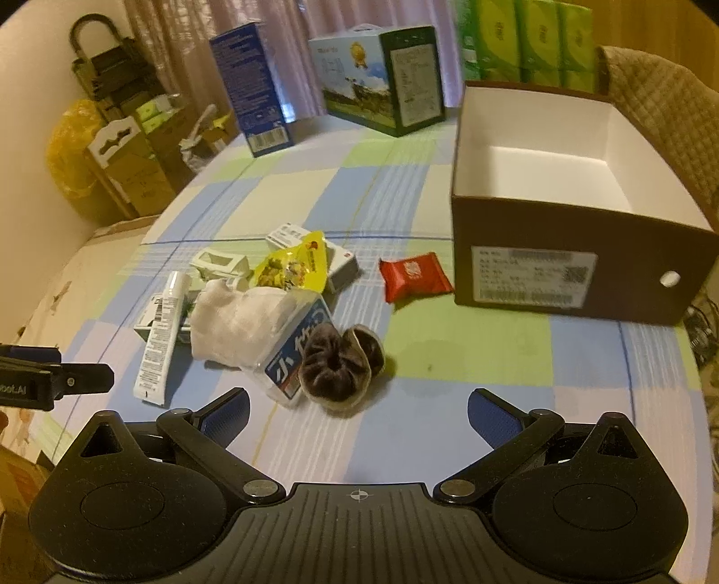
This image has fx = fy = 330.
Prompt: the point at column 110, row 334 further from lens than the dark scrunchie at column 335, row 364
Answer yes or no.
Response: yes

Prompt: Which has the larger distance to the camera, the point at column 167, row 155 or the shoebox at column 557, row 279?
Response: The point at column 167, row 155, by depth.

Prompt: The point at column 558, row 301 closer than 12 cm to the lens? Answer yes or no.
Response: no

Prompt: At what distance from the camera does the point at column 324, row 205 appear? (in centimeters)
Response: 45.2 cm from the camera.

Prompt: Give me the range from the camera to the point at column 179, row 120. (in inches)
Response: About 43.1 in from the camera.

